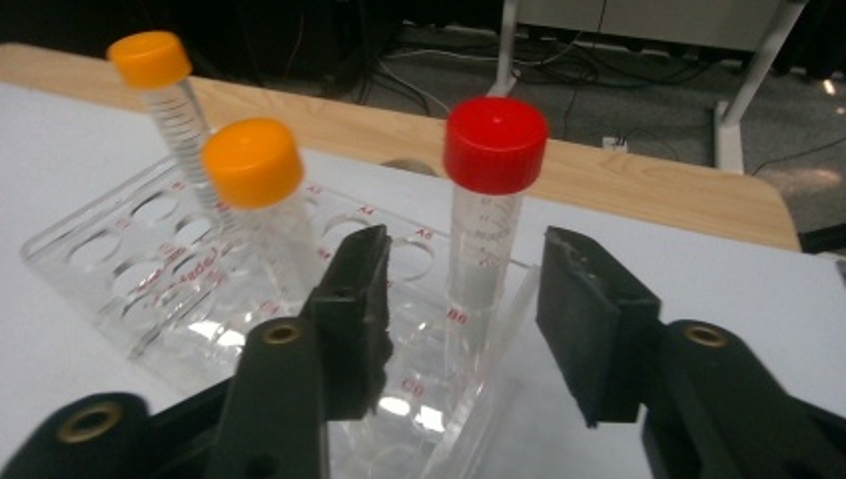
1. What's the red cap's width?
~1.9 cm
